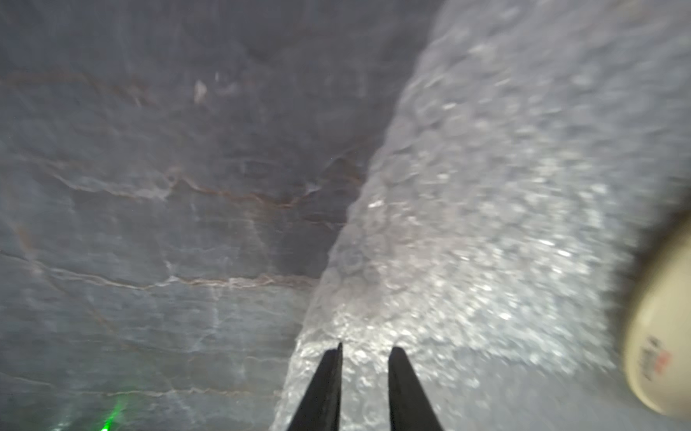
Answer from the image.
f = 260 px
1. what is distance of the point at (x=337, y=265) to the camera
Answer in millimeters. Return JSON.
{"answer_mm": 111}
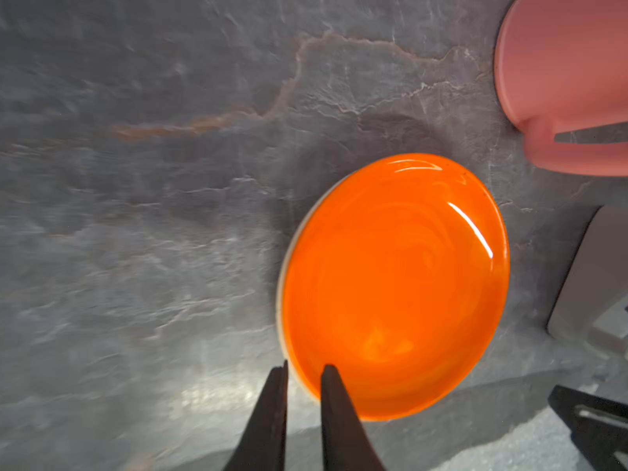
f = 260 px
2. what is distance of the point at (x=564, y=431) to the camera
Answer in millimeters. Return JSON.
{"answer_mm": 290}
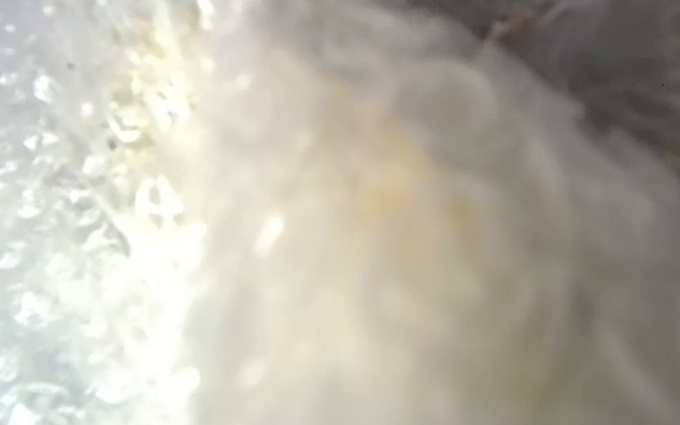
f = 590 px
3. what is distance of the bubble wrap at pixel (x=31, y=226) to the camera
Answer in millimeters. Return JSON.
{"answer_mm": 89}
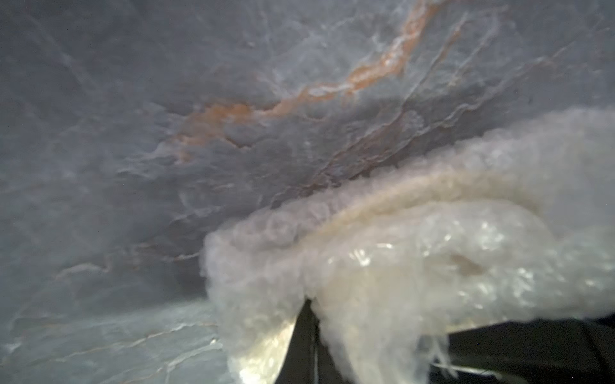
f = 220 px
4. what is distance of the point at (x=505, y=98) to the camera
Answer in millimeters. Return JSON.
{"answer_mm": 87}
